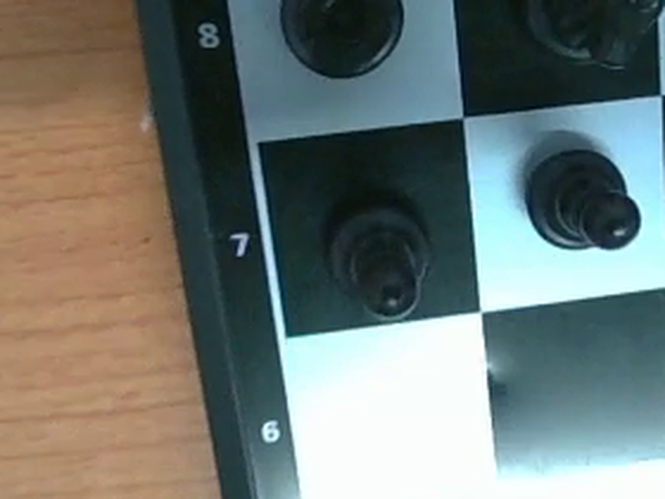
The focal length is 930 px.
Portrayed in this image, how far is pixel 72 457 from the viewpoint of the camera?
172 mm

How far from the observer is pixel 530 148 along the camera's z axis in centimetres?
14.3

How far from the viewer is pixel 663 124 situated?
0.142 meters

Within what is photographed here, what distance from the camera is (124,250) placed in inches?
6.39

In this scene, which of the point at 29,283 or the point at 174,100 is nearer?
the point at 174,100

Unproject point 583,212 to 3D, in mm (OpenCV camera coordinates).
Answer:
(35, -5, 129)

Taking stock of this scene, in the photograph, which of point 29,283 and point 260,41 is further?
point 29,283

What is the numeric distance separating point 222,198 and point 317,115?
1.9 centimetres

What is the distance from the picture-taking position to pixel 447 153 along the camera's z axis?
0.143m

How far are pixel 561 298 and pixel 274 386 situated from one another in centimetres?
4.9

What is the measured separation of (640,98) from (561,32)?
0.82 inches

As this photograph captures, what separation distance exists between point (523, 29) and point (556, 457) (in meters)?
0.072

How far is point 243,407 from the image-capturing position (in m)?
0.153

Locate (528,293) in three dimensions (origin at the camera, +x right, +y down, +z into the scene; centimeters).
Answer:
(3.2, 0.7, 14.9)

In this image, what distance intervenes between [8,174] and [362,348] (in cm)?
6.5

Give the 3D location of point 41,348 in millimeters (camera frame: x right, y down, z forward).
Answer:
(-50, 17, 167)

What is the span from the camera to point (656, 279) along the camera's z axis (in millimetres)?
148

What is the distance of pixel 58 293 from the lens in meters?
0.164

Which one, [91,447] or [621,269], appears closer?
[621,269]

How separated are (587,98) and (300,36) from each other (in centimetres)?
4.5

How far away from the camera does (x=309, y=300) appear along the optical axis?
0.486 ft
